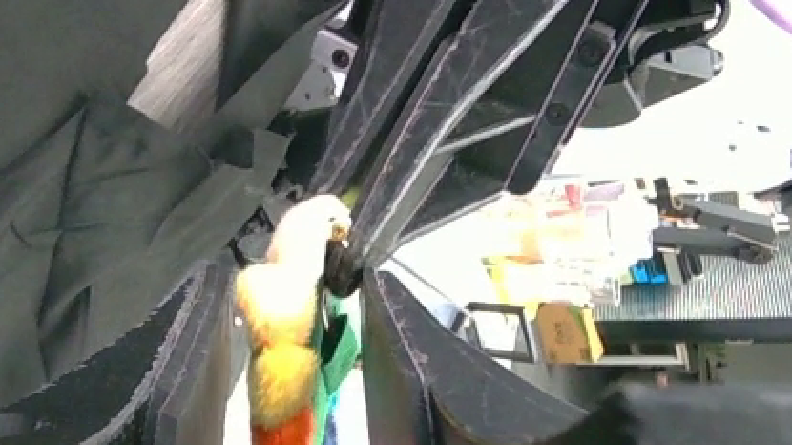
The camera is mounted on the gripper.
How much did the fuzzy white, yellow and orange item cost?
Can't tell from the photo.
What's the range from the camera to the spot at (287, 381)? Use cm. Roughly is fine.
It's about 14 cm away.
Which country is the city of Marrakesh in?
Marrakesh is in Morocco.
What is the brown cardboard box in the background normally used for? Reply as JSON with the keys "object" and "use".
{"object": "cardboard box", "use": "storing or shipping items"}
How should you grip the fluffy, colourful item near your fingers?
Gently, without crushing or pulling its fuzz.
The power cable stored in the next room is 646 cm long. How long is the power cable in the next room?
The power cable in the next room is 646 cm long.
